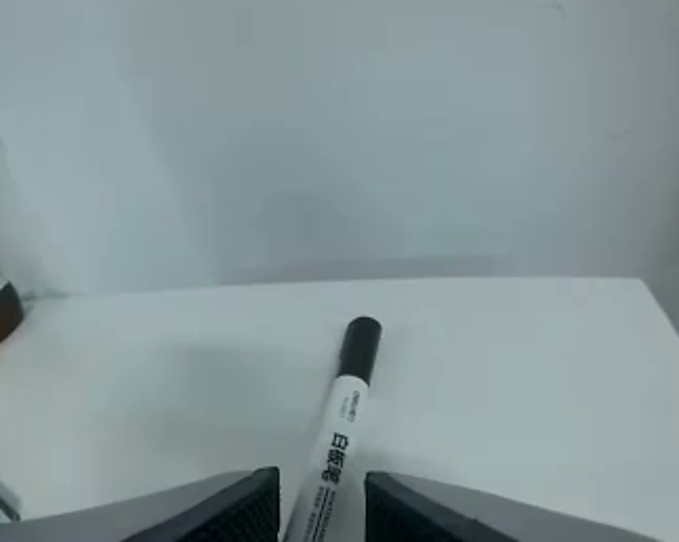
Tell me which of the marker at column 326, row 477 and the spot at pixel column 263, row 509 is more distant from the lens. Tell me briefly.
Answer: The marker at column 326, row 477 is more distant.
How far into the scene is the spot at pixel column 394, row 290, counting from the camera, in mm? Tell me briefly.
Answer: 207 millimeters, roughly.
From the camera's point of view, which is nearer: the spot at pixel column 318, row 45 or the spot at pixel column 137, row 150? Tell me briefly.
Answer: The spot at pixel column 318, row 45.
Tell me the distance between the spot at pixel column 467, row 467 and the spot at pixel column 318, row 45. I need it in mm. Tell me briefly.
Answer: It's about 227 millimeters.
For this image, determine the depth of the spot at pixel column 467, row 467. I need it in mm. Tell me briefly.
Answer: It's 105 millimeters away.
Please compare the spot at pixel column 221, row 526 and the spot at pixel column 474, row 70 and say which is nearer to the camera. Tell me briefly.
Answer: The spot at pixel column 221, row 526 is the nearer one.
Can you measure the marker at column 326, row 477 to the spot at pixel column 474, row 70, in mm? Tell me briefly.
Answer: Close to 219 millimeters.
